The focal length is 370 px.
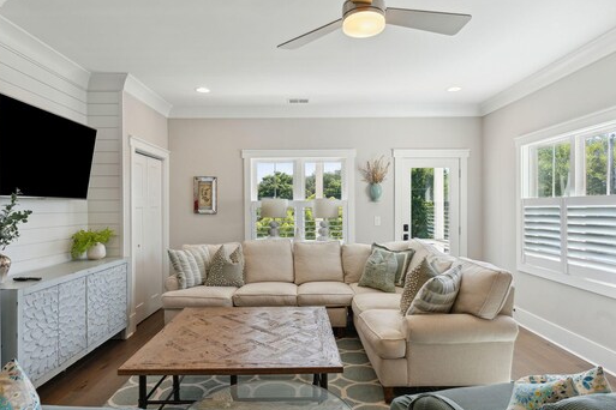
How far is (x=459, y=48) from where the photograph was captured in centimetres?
322

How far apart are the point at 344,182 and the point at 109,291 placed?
10.3 feet

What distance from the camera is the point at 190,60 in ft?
11.2

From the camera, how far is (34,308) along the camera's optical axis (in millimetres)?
2420

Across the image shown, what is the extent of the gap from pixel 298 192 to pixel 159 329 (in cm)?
243

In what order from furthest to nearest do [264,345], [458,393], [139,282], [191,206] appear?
[191,206]
[139,282]
[264,345]
[458,393]

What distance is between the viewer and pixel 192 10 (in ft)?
8.33

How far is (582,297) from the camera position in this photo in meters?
3.32

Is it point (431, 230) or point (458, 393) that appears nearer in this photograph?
point (458, 393)

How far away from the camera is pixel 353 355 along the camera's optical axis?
10.6 feet

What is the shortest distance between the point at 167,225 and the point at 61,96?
202 centimetres

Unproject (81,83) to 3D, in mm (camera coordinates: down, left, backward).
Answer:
(-1210, 2260, -3641)

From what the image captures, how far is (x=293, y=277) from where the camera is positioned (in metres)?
4.26

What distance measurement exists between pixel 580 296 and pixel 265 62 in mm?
3562

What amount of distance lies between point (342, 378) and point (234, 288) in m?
1.56

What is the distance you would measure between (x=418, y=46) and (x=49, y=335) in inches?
142

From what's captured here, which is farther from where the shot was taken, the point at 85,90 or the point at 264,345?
the point at 85,90

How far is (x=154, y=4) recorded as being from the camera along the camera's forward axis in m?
2.46

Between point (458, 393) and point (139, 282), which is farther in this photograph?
point (139, 282)

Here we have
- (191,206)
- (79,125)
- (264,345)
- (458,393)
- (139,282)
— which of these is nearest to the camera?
(458,393)

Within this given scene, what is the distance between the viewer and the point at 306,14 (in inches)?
104

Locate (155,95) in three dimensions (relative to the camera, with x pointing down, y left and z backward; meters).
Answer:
(-1.32, 1.84, -4.42)

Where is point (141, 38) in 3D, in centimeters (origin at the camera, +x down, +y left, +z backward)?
(-134, 135, -297)
